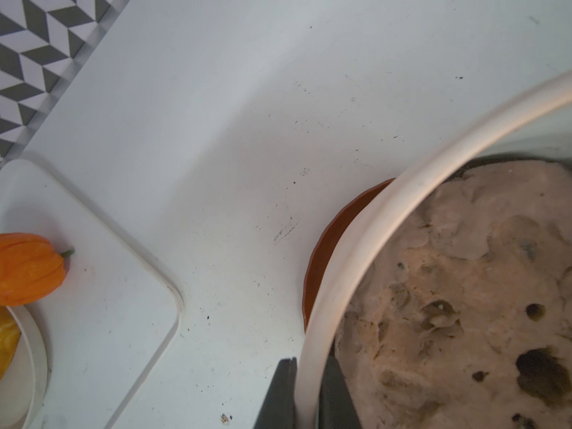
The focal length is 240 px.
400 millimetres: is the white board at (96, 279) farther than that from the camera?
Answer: no
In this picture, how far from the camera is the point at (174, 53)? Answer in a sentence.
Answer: The scene depth at the point at (174, 53) is 261 millimetres.
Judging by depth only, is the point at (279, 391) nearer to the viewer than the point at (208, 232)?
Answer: yes
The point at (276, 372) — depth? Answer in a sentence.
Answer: The scene depth at the point at (276, 372) is 74 millimetres.
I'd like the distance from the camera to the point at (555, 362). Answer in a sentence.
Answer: The image puts the point at (555, 362) at a depth of 96 millimetres.
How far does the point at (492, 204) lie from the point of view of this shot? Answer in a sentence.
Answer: From where the picture was taken, the point at (492, 204) is about 99 millimetres away.
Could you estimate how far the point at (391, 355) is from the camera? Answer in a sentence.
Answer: Seen from the camera, the point at (391, 355) lies at a depth of 105 millimetres.
